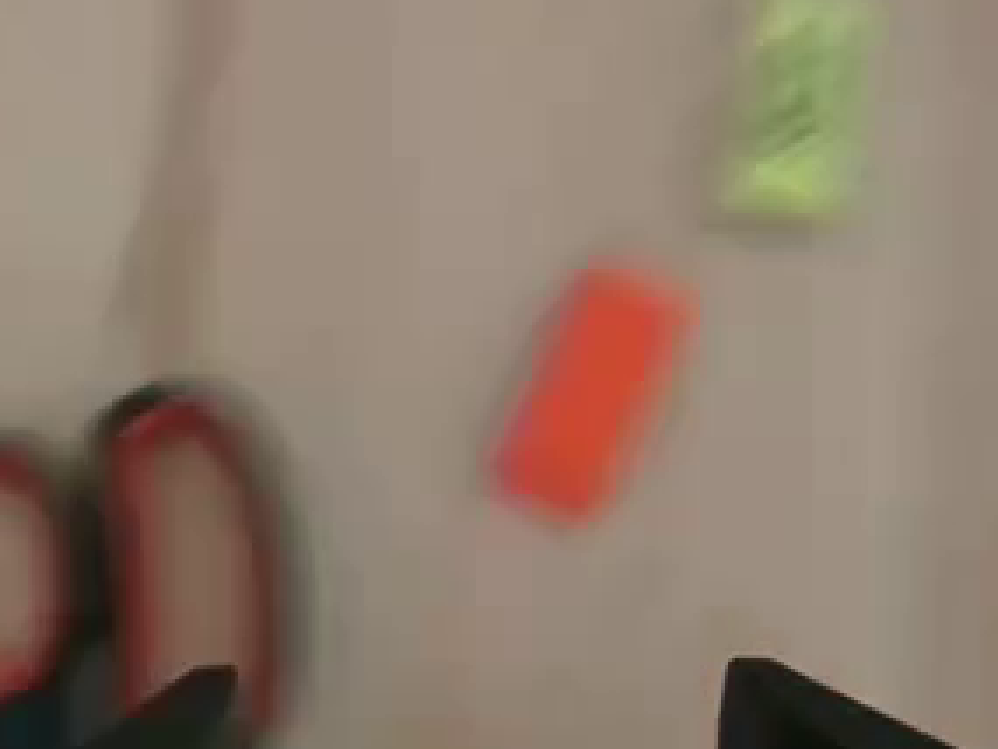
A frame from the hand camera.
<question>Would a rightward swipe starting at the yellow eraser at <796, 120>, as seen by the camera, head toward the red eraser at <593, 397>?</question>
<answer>No.</answer>
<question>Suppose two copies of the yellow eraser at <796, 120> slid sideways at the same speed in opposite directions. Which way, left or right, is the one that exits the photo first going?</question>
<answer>Right.</answer>
